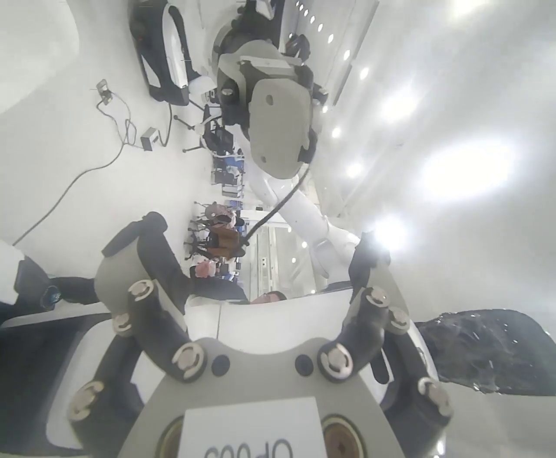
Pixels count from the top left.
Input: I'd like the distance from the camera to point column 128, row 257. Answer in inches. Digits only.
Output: 3.2
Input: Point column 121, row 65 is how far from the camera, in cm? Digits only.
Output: 143.3
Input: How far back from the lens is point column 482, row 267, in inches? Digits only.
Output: 116.5
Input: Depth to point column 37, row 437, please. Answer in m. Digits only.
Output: 0.229
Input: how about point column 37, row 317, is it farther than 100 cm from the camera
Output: no
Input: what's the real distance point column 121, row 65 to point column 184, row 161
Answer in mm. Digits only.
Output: 1578
